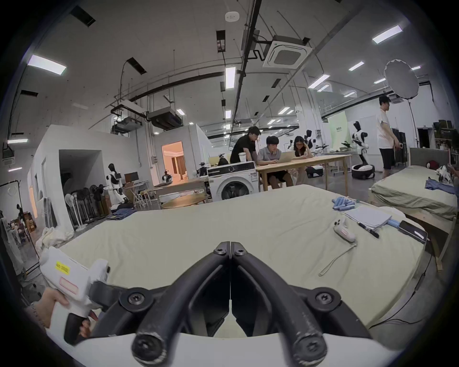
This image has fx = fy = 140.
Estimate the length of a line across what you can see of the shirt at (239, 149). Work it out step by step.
True size ≈ 48.2 cm
Opposite edges: (231, 155), (253, 141)
Apparent size = √((253 - 231)² + (155 - 141)²) = 26 px
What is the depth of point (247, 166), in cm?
163.6
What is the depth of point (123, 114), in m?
4.225
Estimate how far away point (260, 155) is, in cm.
241.4
